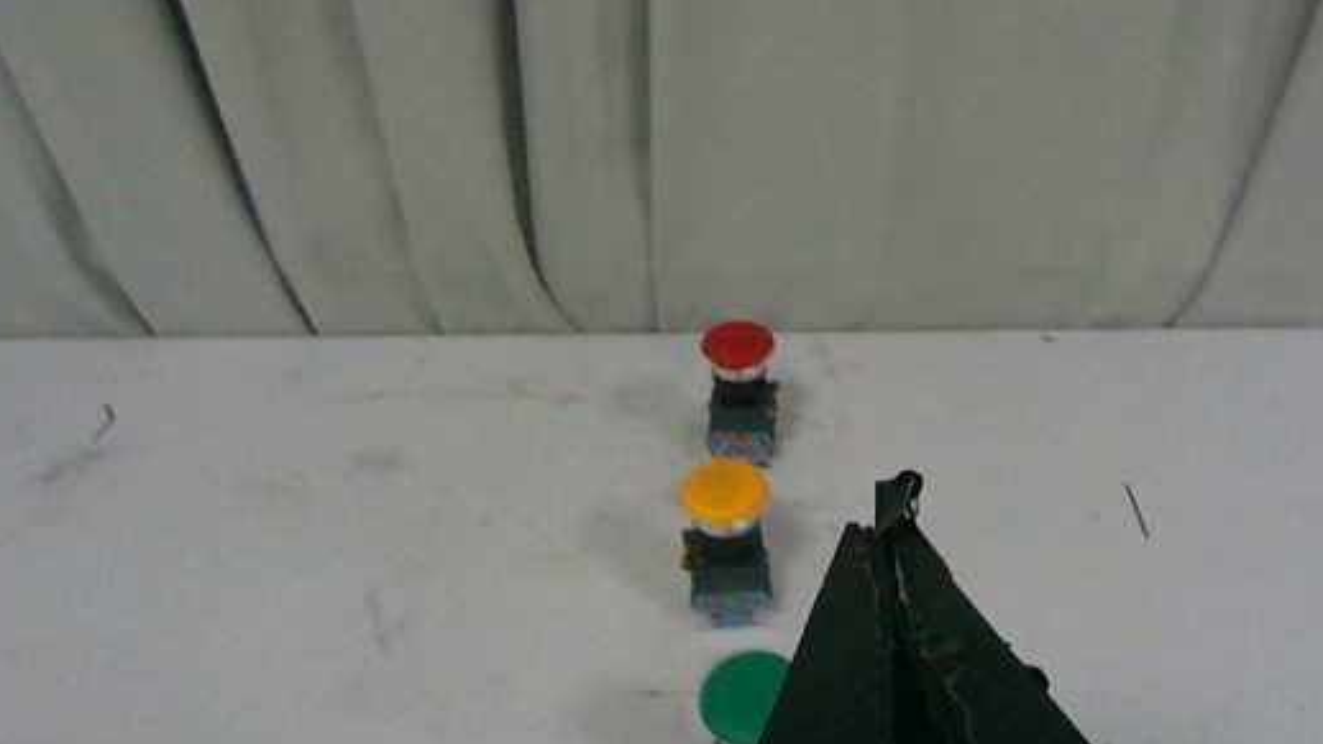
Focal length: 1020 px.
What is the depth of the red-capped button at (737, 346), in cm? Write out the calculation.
Actual size ~ 3.7 cm
Endpoints: (702, 346), (774, 346)
Size in the image = 774 - 702 = 72 px
Depth = focal length * actual size / size in the image = 1020 * 3.7 / 72 = 52.4 cm
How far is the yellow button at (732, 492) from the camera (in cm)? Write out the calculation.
Actual size ~ 3.7 cm
Endpoints: (681, 492), (768, 492)
Size in the image = 768 - 681 = 87 px
Depth = focal length * actual size / size in the image = 1020 * 3.7 / 87 = 43.4 cm
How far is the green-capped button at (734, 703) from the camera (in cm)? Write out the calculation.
Actual size ~ 3.2 cm
Endpoints: (719, 739), (757, 653)
Size in the image = sqrt((757 - 719)**2 + (739 - 653)**2) = 94 px
Depth = focal length * actual size / size in the image = 1020 * 3.2 / 94 = 34.7 cm
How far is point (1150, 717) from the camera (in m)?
0.42
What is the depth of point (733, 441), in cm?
54.8
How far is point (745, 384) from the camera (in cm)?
53.0
